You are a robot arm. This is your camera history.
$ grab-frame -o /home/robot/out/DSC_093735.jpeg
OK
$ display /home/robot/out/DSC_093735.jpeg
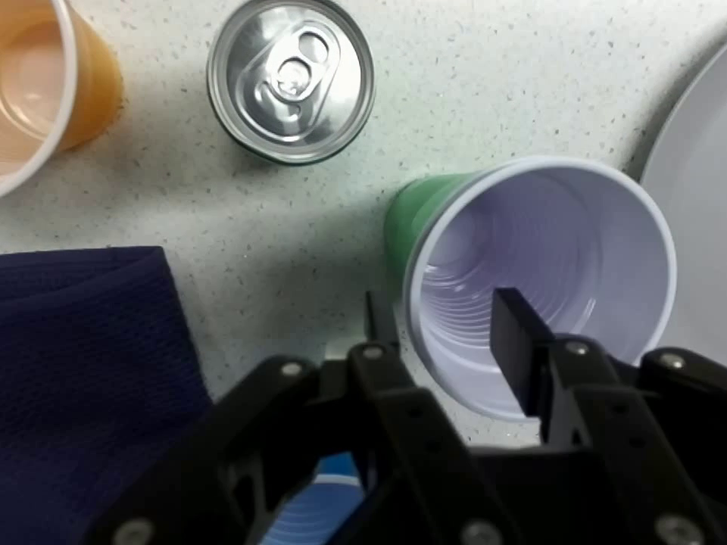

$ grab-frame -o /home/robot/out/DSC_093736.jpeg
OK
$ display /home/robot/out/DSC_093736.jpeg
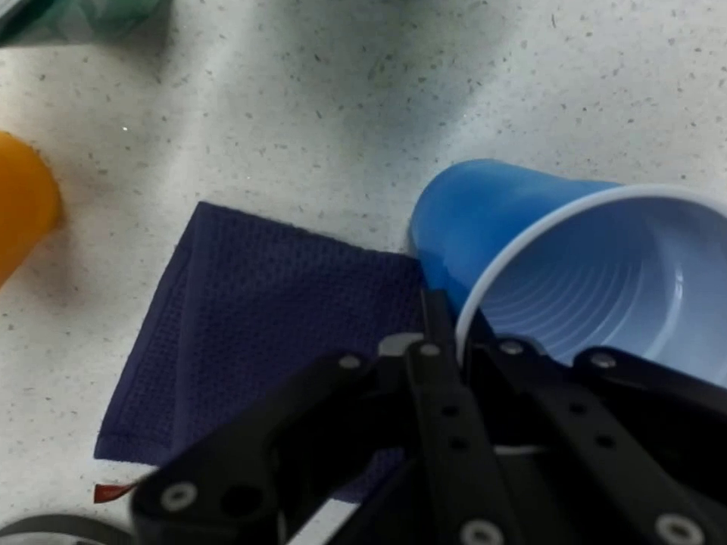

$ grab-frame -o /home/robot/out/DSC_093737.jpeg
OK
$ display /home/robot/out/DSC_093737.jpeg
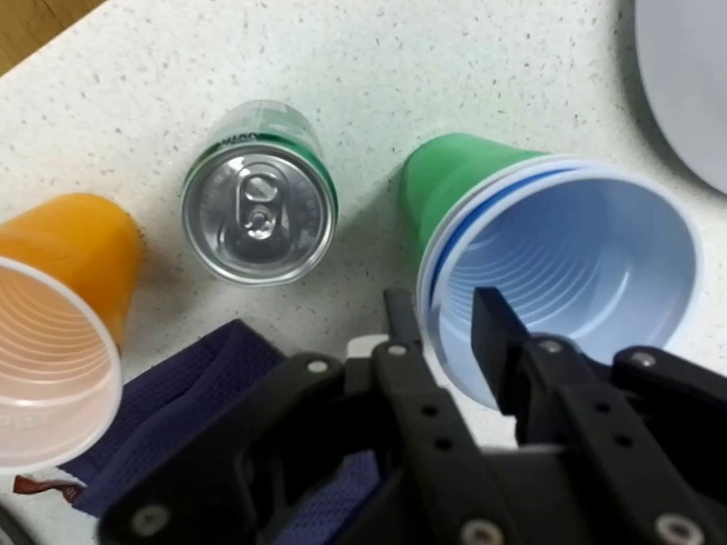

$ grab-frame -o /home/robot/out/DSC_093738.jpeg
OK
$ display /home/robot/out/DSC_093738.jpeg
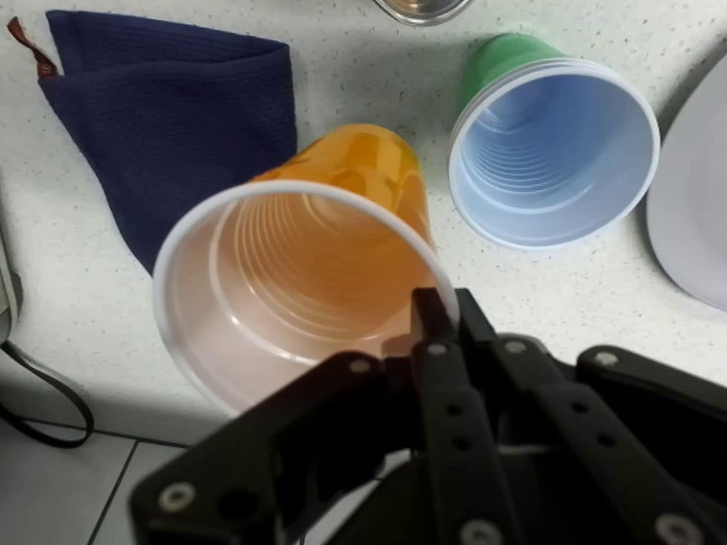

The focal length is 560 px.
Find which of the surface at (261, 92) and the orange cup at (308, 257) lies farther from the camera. the surface at (261, 92)
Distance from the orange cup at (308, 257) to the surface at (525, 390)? 5.7 inches
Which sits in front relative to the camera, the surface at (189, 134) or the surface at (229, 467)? the surface at (229, 467)
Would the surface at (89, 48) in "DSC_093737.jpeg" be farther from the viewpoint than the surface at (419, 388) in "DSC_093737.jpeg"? yes
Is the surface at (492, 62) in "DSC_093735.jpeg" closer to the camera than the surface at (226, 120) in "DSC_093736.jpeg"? no
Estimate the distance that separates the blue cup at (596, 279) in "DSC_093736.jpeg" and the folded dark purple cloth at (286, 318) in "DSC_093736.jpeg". 5.2 inches
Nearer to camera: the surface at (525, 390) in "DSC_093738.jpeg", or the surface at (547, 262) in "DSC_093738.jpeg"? the surface at (525, 390) in "DSC_093738.jpeg"
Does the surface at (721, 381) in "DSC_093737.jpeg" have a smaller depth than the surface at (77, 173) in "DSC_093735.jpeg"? yes
